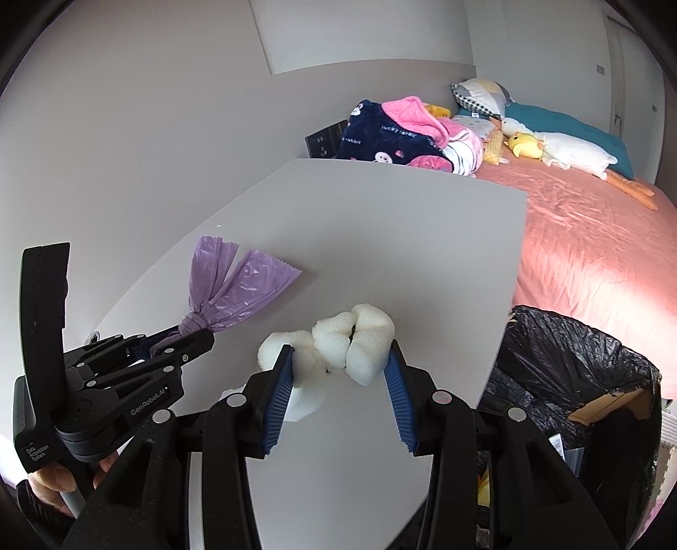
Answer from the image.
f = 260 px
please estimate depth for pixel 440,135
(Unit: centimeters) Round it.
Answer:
51 cm
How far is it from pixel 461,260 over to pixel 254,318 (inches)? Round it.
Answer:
9 in
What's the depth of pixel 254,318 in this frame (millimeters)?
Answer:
246 mm
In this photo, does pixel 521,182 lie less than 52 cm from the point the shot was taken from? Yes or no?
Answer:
No
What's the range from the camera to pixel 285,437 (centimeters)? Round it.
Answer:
16 cm
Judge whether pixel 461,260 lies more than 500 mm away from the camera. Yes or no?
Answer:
No
